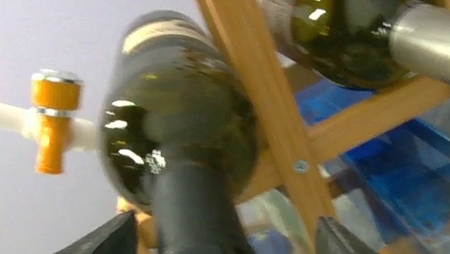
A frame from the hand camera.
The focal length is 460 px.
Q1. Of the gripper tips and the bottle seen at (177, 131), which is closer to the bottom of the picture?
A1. the gripper tips

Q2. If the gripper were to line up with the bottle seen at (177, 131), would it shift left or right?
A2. left

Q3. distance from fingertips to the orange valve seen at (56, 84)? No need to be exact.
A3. roughly 11 in

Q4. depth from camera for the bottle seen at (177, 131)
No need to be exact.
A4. roughly 7 in

